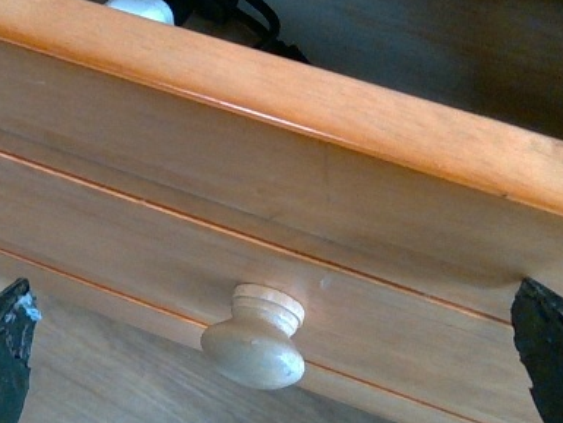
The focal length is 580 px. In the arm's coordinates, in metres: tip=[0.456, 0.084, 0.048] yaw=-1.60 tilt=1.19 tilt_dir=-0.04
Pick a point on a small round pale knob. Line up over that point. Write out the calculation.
Small round pale knob: at (250, 349)
Going straight down, the gripper lands at: (248, 353)
Offset right in the picture ≈ 0.001 m
Offset up in the picture ≈ 0.001 m
Picture right, in the arm's axes = (cos(yaw), sin(yaw)) = (cos(-1.60), sin(-1.60)) = (-0.029, -1.000)
Picture up, in the arm's axes = (-sin(yaw), cos(yaw)) = (1.000, -0.029)
Move = offset right · picture right + offset up · picture up = 0.001 · (-0.029, -1.000) + 0.001 · (1.000, -0.029) = (0.001, -0.001) m
New position = tip + move = (0.456, 0.084) + (0.001, -0.001) = (0.457, 0.083) m
Length of the move = √(0.001² + (-0.001)²) = 0.001 m
Lined up before the move (within 0.02 m)? 0.001 < 0.02, so yes
